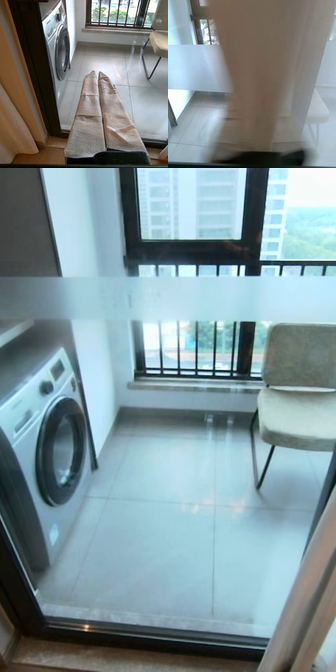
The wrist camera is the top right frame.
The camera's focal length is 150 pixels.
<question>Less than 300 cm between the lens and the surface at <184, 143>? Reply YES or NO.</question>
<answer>YES</answer>
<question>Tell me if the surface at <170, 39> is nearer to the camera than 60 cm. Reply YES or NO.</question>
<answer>NO</answer>
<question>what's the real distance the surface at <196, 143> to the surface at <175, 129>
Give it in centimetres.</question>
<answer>34</answer>
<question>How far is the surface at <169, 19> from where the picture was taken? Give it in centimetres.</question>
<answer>140</answer>
